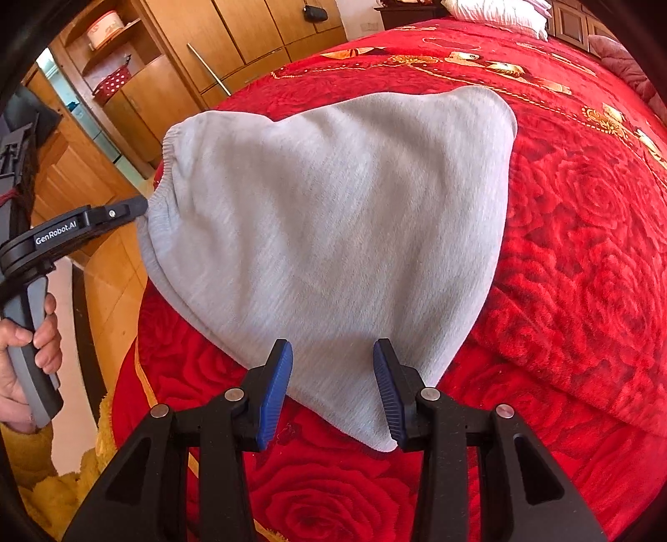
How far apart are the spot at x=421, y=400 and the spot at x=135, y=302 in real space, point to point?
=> 1.180 m
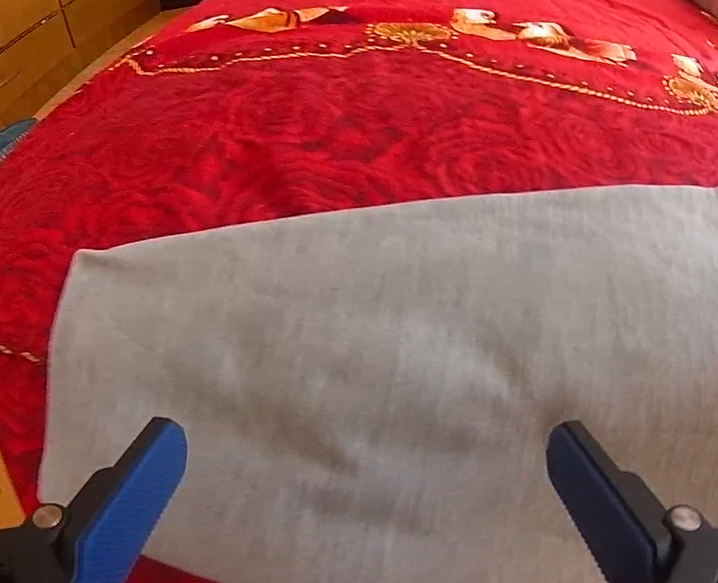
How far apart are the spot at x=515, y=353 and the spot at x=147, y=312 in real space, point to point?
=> 0.152 m
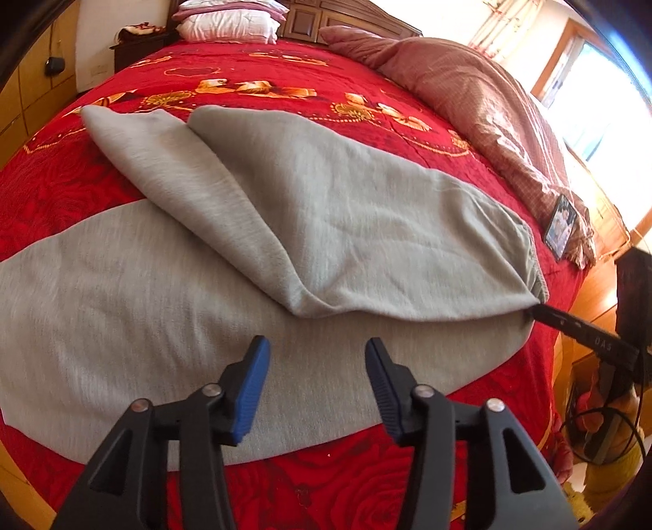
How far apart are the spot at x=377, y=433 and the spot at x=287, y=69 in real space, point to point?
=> 0.726 m
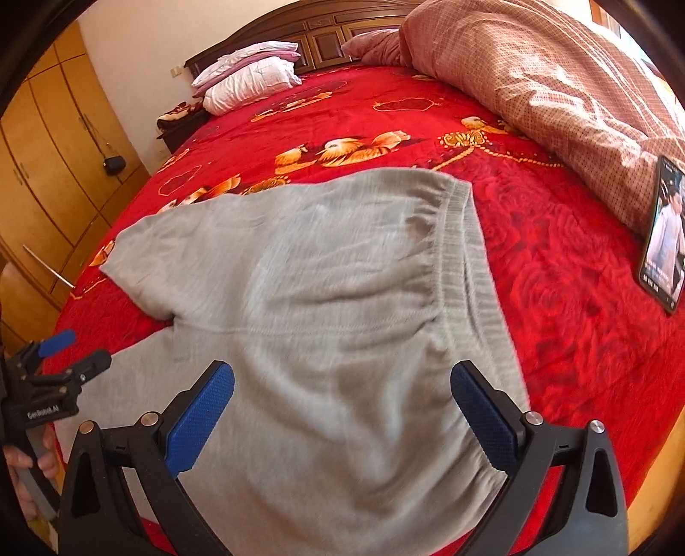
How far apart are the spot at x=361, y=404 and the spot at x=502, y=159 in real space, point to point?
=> 0.323 m
